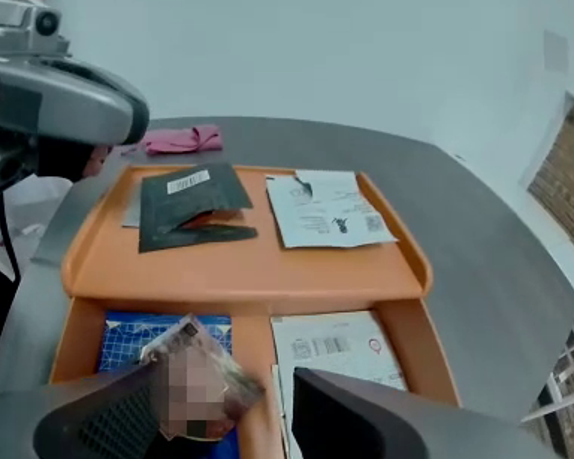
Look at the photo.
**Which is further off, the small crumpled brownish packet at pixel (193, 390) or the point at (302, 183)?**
The farther one is the point at (302, 183).

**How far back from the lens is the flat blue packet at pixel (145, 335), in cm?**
The camera is 13.1 cm from the flat blue packet at pixel (145, 335).

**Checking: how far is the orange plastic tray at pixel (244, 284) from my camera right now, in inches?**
The depth is 5.1 in.

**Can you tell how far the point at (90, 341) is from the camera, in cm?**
Approximately 10.2 cm.

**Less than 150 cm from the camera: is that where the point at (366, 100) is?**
Yes

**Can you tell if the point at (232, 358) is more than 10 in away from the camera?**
No

